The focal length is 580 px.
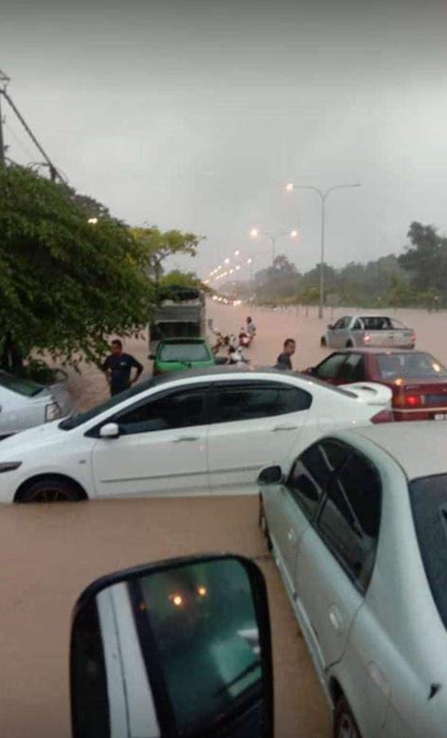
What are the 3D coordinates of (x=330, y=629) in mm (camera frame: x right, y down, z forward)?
(417, 1019, 2277)

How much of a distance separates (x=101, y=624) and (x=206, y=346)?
13.4m

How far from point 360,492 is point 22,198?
33.3 ft

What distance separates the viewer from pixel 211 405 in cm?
541

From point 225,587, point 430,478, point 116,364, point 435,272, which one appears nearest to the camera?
point 225,587

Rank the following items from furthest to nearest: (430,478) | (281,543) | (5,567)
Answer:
(5,567) > (281,543) > (430,478)

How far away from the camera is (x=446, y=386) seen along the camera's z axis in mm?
7213

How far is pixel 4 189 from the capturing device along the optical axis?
10.9 m

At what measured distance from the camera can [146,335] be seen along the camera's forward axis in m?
36.7

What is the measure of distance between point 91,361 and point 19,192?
352 centimetres

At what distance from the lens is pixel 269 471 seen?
3.97m

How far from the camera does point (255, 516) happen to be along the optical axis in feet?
17.3

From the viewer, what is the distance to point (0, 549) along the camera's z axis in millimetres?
4758

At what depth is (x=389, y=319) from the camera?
900 inches

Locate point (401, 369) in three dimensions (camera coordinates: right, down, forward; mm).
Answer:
(2436, 7, 7955)

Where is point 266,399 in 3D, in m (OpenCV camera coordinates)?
(0.41, 0.28, 5.52)

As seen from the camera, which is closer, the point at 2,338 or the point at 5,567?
the point at 5,567

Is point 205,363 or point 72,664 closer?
point 72,664

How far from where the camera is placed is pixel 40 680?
3066 millimetres

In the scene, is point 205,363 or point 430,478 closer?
point 430,478

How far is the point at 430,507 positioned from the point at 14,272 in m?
9.85

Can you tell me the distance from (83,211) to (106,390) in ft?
15.3

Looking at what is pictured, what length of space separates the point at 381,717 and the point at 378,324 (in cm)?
2229
